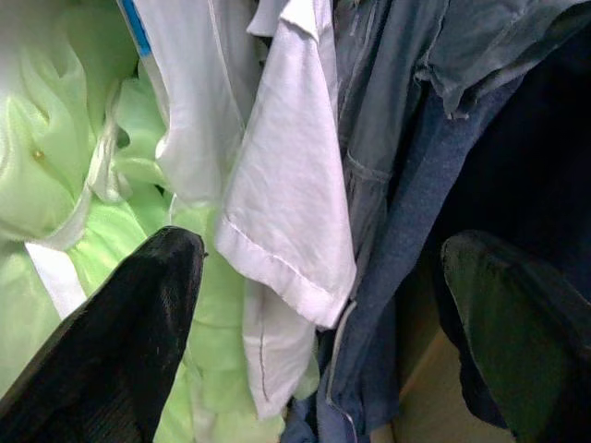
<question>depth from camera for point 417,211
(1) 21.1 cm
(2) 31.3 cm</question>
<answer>(2)</answer>
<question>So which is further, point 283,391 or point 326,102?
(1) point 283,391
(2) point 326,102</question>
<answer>(1)</answer>
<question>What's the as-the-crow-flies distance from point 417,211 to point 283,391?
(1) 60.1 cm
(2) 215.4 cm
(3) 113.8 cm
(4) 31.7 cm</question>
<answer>(4)</answer>
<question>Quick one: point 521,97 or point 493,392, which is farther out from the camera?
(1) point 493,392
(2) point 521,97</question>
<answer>(2)</answer>
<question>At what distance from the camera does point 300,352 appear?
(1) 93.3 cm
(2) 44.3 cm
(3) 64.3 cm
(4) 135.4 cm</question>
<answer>(2)</answer>
